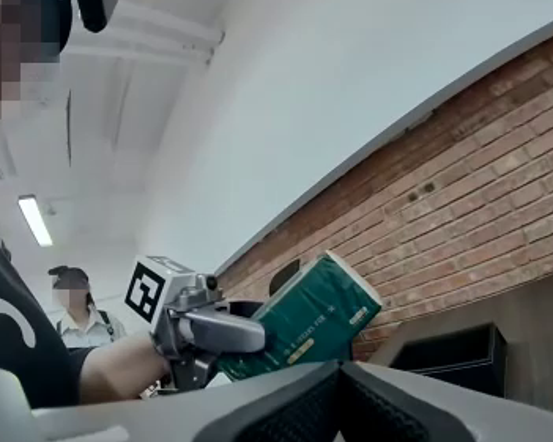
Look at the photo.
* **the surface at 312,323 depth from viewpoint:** 0.183 m
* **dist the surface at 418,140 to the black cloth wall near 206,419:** not in view
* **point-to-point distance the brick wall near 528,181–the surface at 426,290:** 0.515 m
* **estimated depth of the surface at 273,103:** 1.103 m
